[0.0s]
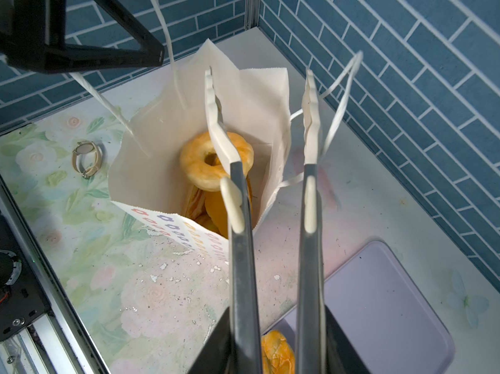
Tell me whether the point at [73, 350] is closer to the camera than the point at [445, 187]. yes
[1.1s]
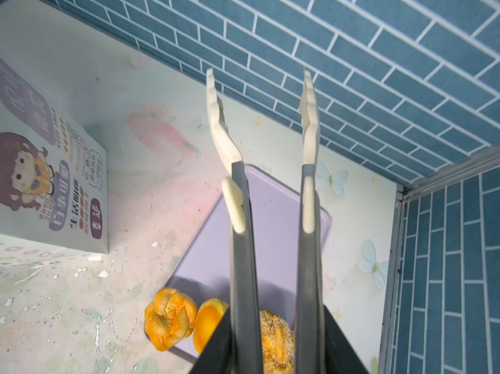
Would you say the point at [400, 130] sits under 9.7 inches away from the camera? no
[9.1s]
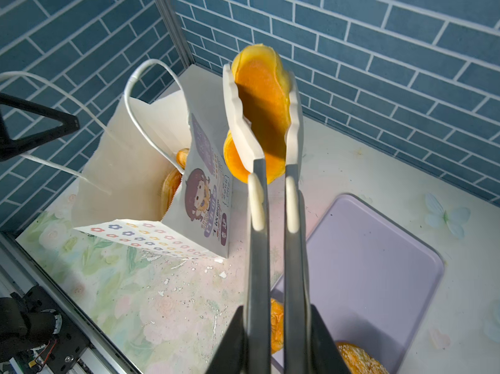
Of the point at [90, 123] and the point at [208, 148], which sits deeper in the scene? Measured from the camera, the farther of the point at [90, 123] and the point at [208, 148] is the point at [90, 123].
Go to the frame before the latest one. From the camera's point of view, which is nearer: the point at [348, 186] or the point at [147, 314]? Of the point at [147, 314] and the point at [348, 186], the one nearer the lens is the point at [147, 314].
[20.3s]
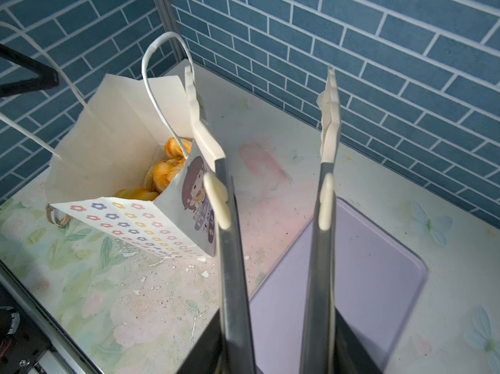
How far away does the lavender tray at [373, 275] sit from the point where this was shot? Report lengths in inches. The scene depth at the lavender tray at [373, 275] is 17.3 inches.
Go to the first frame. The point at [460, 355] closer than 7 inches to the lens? no
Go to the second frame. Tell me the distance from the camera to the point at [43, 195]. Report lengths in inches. The z-distance from the camera to the point at [43, 195] is 11.3 inches.
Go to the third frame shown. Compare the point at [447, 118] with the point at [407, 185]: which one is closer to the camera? Comparing the point at [447, 118] and the point at [407, 185], the smaller distance from the camera belongs to the point at [447, 118].
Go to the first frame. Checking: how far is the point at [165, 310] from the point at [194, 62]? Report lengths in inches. The 3D distance between the point at [165, 310] and the point at [194, 62] comes to 15.3 inches.
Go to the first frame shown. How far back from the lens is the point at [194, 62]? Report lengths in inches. Judging by eye, the point at [194, 62] is 9.9 inches from the camera.
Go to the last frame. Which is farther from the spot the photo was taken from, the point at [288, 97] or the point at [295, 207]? When the point at [288, 97] and the point at [295, 207] are compared by camera distance, the farther is the point at [288, 97].
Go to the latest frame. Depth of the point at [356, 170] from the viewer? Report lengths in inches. Measured from the camera, the point at [356, 170] is 22.1 inches away.
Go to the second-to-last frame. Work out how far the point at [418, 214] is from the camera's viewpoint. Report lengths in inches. The camera's distance to the point at [418, 214] comes out to 18.7 inches.
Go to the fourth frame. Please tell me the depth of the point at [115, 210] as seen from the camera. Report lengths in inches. The depth of the point at [115, 210] is 10.4 inches.
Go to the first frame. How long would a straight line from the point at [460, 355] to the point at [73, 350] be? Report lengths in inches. Taking depth into account, the point at [460, 355] and the point at [73, 350] are 29.9 inches apart.
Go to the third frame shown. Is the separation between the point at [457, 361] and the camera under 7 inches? no
